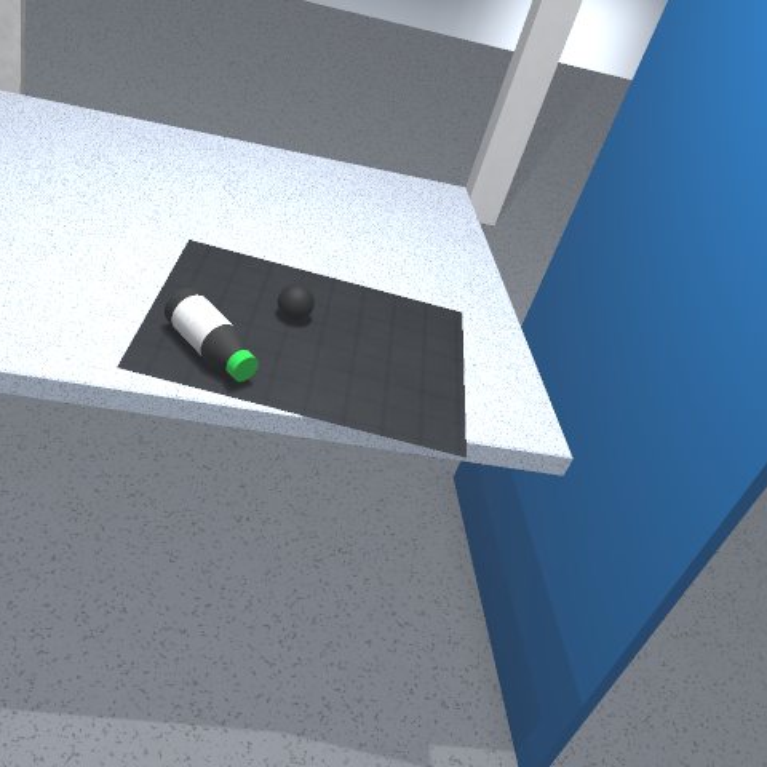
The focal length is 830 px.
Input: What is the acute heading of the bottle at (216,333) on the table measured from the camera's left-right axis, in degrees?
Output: 47
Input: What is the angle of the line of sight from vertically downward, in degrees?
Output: 55
